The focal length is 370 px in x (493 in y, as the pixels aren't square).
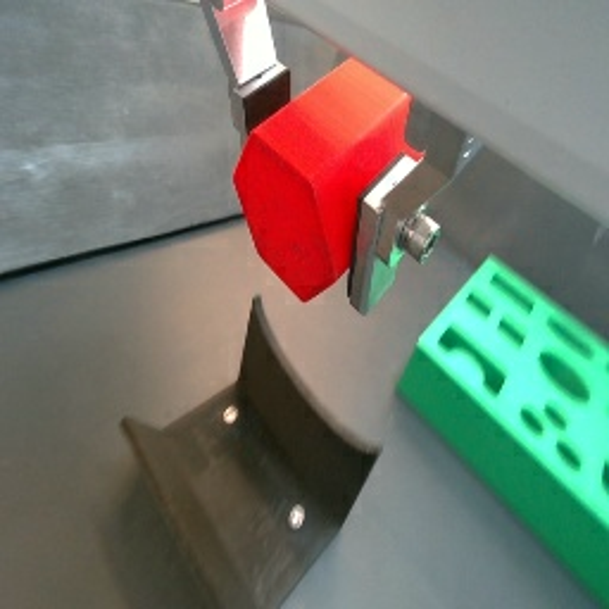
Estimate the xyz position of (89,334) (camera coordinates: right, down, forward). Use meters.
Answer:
(-0.172, 0.019, 0.305)

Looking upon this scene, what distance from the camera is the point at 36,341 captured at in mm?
287

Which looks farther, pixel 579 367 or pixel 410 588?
pixel 579 367

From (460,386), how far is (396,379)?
70 mm

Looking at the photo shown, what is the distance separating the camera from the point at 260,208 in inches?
5.16

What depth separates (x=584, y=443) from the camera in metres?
0.318

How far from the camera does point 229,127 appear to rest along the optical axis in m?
0.471

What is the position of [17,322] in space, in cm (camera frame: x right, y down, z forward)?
(-22.3, 1.1, 29.3)

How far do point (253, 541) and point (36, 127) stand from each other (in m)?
0.329

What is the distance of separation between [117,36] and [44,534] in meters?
0.363

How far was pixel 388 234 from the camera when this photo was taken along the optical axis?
0.371 feet

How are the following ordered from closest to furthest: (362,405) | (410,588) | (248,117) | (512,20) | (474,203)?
(512,20) → (248,117) → (410,588) → (362,405) → (474,203)

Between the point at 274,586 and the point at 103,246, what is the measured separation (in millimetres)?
281

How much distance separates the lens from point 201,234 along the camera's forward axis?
0.431 meters

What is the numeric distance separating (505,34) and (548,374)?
428 mm

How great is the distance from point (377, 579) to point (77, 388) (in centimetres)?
23.8

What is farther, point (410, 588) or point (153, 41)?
point (153, 41)

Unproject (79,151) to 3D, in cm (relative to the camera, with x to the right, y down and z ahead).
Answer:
(-21.0, -11.1, 35.5)

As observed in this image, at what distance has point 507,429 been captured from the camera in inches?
11.93

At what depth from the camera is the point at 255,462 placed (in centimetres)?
27.0

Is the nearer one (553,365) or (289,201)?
(289,201)

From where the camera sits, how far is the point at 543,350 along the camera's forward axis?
1.286 ft

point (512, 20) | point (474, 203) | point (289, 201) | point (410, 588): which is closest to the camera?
point (512, 20)
